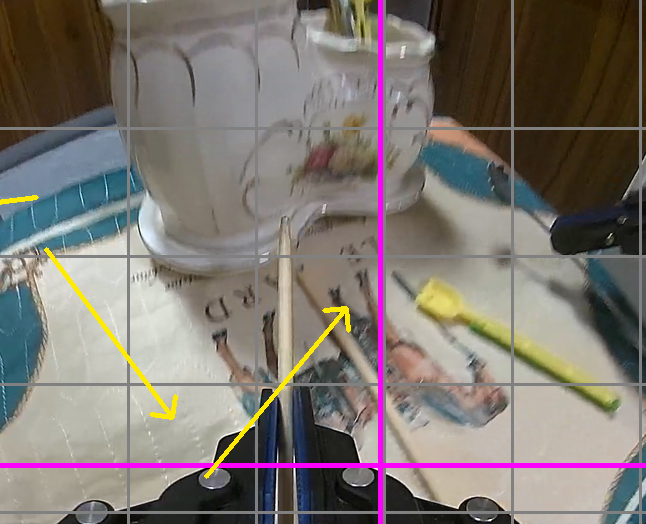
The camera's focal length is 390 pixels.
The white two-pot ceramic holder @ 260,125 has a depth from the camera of 5.7in.
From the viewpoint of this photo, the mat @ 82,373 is 6.4in away.
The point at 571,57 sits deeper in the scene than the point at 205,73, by 10.9in.
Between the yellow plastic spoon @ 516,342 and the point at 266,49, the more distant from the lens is the yellow plastic spoon @ 516,342.
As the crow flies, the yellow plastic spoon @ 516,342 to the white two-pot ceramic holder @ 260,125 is 6.5in.
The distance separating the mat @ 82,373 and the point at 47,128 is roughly 59.2in.
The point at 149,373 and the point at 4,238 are 6.2in apart.
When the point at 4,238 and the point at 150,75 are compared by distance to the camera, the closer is the point at 150,75.
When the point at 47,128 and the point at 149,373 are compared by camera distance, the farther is the point at 47,128.
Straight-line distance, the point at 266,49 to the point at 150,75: 1.7in.
